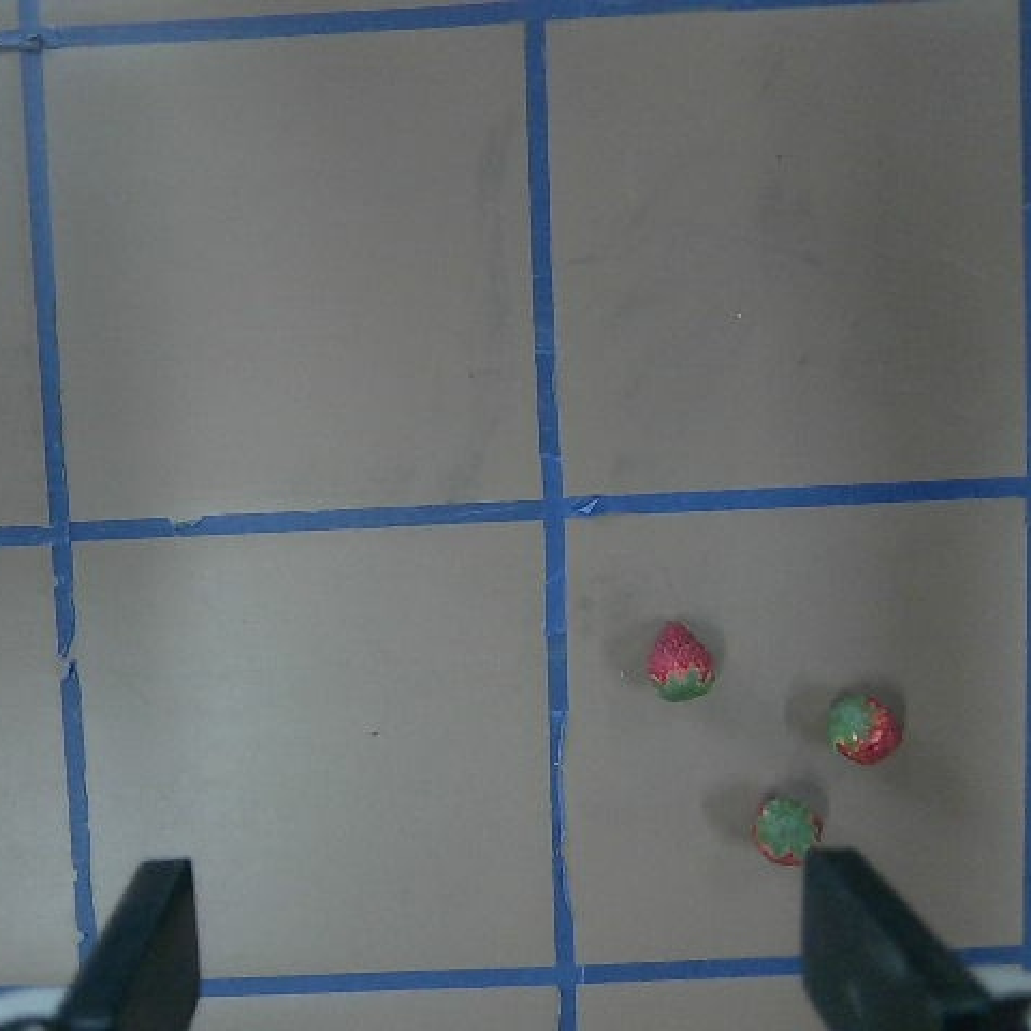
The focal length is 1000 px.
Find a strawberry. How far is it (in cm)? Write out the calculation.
Pixel: (679, 664)
Edges: (659, 635), (698, 694)
Size in pixels = sqrt((698 - 659)**2 + (694 - 635)**2) = 71 px
True size ~ 3.3 cm
Distance = focal length * true size / size in pixels = 1000 * 3.3 / 71 = 46.5 cm
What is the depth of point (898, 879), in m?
0.50
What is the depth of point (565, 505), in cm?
48.8
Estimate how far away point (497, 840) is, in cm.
50.0
